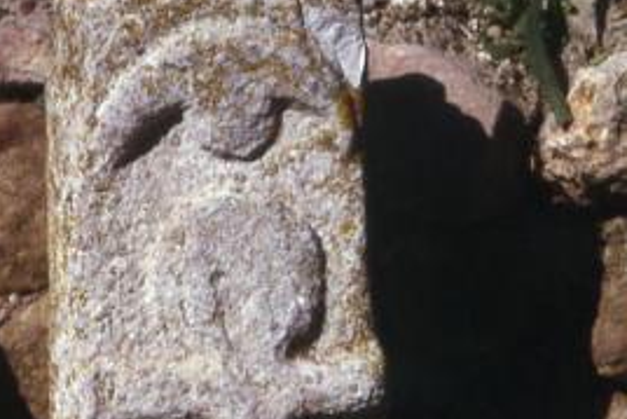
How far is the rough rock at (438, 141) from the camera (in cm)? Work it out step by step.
Opposite edges: (438, 49), (438, 220)
True span ≈ 23.6 cm
Span in pixels = 220 − 49 = 171 px
Focal length ≈ 2110 px
Distance = focal length × true span / span in pixels = 2110 × 23.6 / 171 = 291.2 cm
